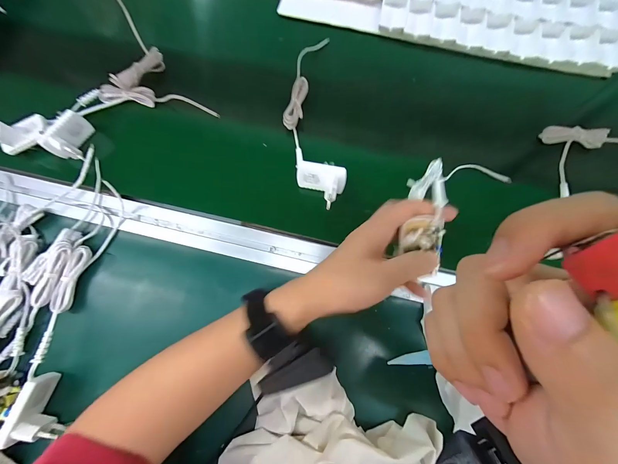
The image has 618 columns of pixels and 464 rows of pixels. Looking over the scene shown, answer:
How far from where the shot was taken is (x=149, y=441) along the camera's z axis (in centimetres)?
21.8

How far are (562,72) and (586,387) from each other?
0.536 meters

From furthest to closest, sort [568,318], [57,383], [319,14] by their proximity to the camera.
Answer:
[319,14], [57,383], [568,318]

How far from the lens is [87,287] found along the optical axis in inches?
12.72

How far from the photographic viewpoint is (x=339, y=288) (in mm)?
217

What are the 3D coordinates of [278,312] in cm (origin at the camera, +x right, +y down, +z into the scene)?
(-2.5, 6.7, 21.9)

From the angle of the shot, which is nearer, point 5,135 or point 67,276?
point 67,276

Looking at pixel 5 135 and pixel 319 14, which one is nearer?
pixel 5 135

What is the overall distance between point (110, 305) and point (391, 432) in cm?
34.0

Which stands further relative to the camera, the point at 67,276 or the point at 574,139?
the point at 574,139

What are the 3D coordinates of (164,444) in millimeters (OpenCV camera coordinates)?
(-125, 183, 226)

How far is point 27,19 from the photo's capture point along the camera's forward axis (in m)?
0.556

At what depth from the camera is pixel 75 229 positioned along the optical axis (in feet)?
1.070

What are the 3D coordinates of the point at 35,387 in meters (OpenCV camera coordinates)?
(-0.273, 0.155, 0.262)

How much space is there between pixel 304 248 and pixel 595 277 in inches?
10.50

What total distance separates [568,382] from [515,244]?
0.133 feet

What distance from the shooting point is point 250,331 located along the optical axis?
215mm

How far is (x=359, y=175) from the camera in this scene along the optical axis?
16.49 inches

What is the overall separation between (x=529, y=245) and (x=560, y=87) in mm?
543

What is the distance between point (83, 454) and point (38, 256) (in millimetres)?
241

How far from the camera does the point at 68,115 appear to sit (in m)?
0.346

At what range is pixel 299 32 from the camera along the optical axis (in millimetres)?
422

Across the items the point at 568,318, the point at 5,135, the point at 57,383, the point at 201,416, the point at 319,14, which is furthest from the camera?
the point at 319,14
